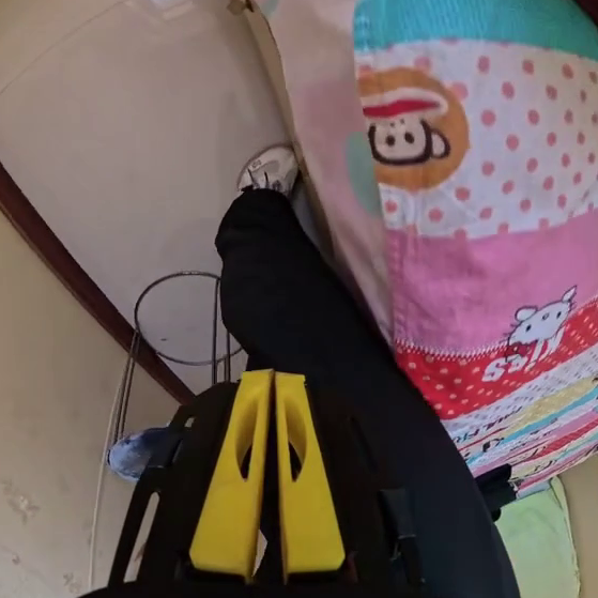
camera range to the point at column 507, row 200 - 6.8 inches.
distance camera to the point at column 216, row 273 - 35.8 inches.
closer to camera (the point at column 502, row 220 vs the point at column 435, row 259) - The point at column 502, row 220.
nearest to cam (the point at column 491, row 149|the point at column 433, row 324) - The point at column 491, row 149.
